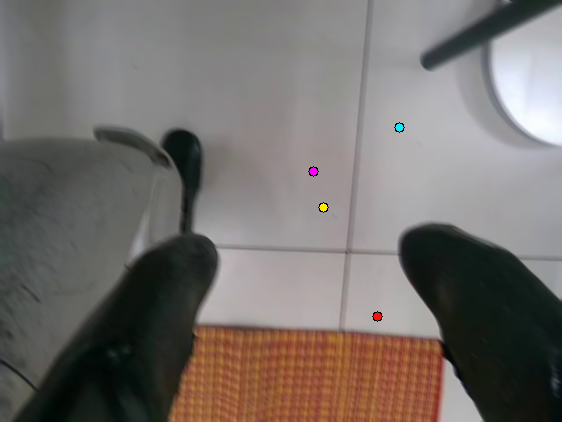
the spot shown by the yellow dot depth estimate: 63.4 cm
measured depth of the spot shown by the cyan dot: 62.5 cm
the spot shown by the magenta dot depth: 62.2 cm
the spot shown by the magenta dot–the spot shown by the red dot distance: 29.7 cm
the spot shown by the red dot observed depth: 66.5 cm
